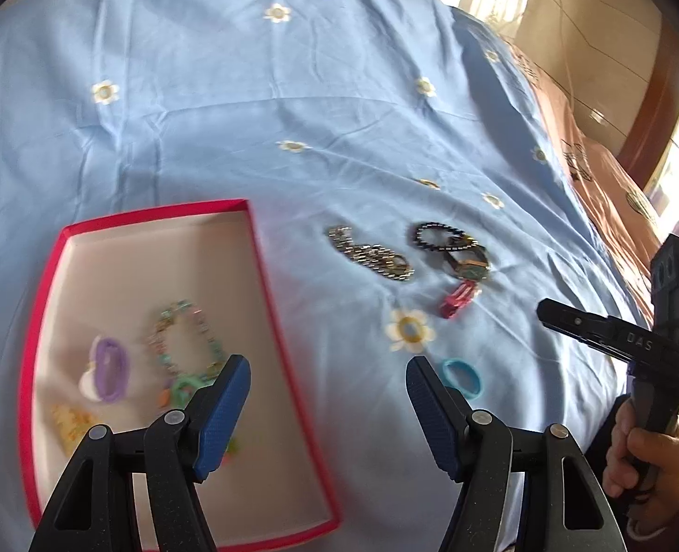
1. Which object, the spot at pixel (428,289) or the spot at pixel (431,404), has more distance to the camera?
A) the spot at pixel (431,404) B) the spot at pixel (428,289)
B) the spot at pixel (428,289)
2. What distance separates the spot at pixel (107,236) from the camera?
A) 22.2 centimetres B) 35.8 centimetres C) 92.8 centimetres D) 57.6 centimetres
A) 22.2 centimetres
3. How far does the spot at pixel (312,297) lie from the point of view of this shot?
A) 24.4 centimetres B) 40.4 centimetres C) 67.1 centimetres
A) 24.4 centimetres
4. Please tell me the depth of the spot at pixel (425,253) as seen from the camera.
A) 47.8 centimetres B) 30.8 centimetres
B) 30.8 centimetres
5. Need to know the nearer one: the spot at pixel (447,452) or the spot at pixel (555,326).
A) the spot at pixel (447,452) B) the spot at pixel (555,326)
A) the spot at pixel (447,452)
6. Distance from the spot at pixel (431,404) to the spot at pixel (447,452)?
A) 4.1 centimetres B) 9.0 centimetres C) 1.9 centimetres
C) 1.9 centimetres
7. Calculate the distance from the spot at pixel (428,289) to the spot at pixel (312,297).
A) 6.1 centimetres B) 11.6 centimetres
B) 11.6 centimetres
